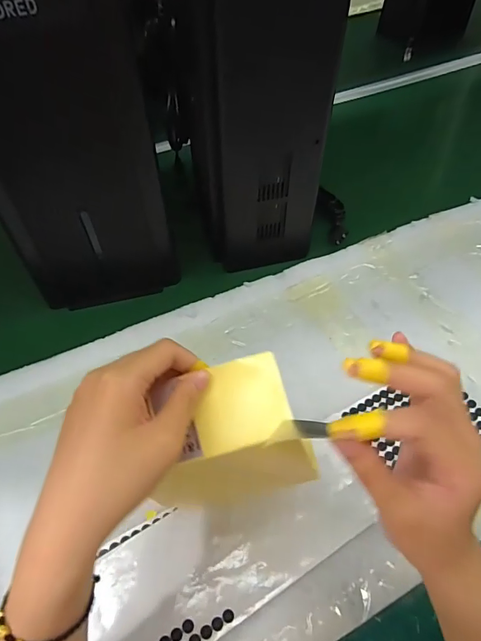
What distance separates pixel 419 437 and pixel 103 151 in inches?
15.93

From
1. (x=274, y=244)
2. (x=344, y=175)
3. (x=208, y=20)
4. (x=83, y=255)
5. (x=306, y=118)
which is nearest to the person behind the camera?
(x=208, y=20)

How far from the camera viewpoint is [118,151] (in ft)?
1.45

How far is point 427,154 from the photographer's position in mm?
1904

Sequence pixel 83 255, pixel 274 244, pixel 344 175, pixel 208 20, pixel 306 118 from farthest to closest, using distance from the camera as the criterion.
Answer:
pixel 344 175 → pixel 274 244 → pixel 83 255 → pixel 306 118 → pixel 208 20

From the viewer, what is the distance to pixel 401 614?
13.99 inches

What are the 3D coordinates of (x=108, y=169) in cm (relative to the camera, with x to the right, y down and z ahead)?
(-14.4, -16.4, 45.1)

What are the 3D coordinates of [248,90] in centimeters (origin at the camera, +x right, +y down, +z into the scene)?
(0.7, -23.2, 42.8)

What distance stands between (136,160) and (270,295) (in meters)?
0.23

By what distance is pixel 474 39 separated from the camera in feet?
5.47

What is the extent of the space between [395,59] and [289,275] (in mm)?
920

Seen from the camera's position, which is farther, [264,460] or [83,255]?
[83,255]

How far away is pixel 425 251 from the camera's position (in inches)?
24.05

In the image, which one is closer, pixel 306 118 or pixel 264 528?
pixel 264 528

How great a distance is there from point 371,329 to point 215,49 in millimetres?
353

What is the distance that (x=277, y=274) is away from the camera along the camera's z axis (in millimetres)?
579

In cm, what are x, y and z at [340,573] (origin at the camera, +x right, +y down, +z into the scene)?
(9.0, 22.8, 36.7)

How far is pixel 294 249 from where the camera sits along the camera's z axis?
60.7 centimetres

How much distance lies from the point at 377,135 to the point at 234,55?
136.5 cm

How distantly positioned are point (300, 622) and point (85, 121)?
50.8 centimetres

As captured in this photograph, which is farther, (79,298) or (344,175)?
(344,175)

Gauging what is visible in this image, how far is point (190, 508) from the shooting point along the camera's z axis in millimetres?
394

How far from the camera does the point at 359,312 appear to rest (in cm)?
55.1
